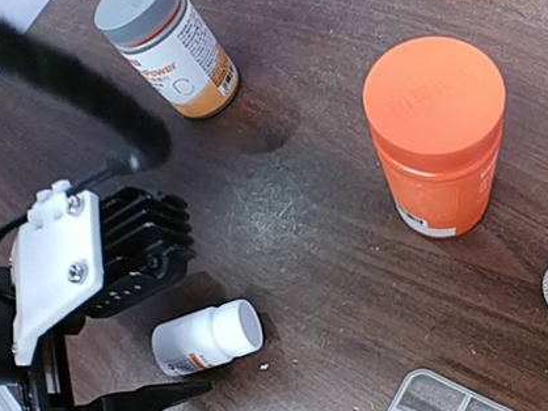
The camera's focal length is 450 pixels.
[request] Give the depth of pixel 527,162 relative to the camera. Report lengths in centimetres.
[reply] 22.6 cm
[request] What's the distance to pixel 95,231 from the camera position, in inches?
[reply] 5.7 in
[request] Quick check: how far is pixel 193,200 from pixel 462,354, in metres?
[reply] 0.195 m
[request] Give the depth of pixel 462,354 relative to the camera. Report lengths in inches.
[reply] 8.1 in
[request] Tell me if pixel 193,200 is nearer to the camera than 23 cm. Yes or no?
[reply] no
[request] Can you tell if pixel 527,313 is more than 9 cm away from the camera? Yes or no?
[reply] yes
